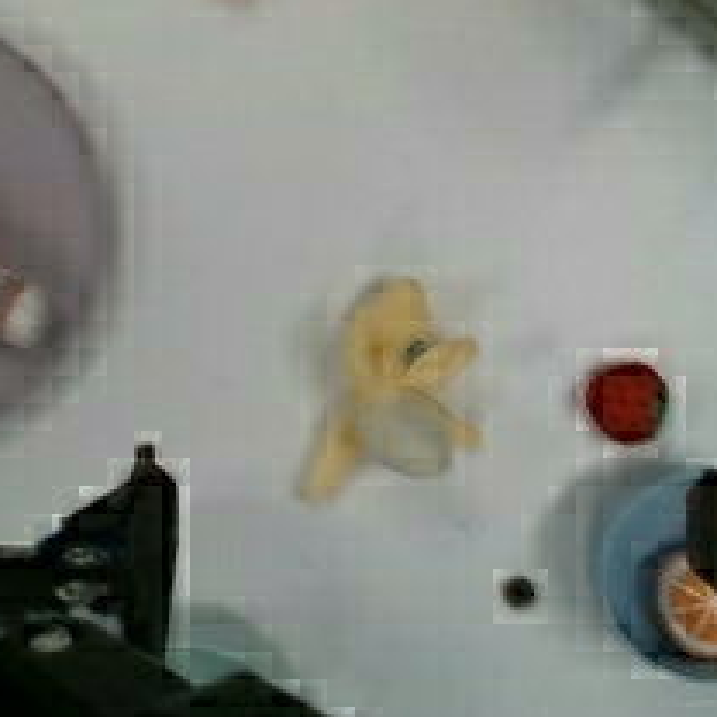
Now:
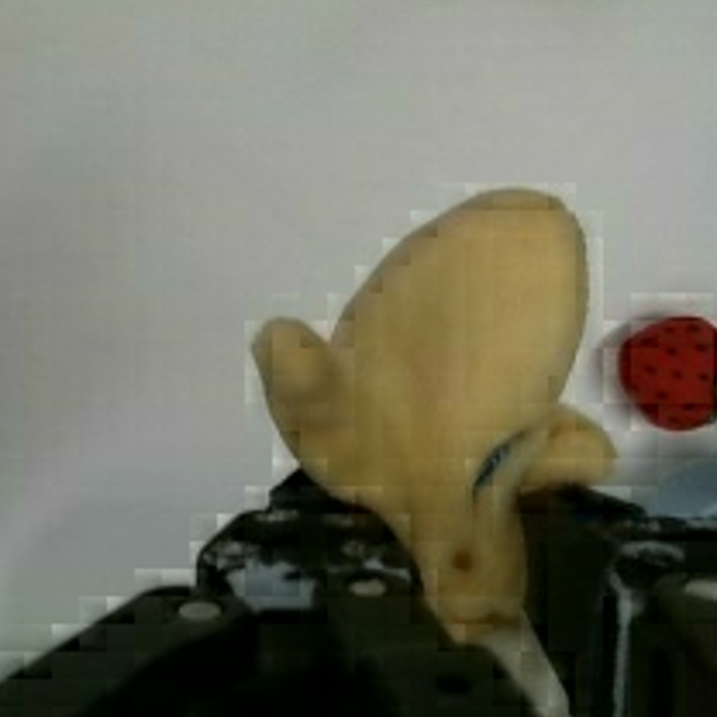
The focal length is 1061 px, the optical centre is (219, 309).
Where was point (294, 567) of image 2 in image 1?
on the gripper
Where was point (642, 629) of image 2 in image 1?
on the gripper
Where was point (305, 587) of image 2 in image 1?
on the gripper
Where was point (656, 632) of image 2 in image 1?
on the gripper
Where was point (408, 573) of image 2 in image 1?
on the gripper
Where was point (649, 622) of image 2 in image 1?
on the gripper
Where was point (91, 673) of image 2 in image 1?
on the gripper
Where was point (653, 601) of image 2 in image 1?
on the gripper
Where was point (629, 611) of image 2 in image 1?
on the gripper
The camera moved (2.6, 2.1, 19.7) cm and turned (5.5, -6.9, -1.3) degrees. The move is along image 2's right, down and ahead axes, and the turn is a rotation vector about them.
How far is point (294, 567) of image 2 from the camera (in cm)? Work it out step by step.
In image 1: it moves with the camera, so can't triangulate
Estimated depth: about 12.2 cm
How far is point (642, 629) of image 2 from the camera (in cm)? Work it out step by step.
In image 1: it moves with the camera, so can't triangulate
Estimated depth: about 12.2 cm
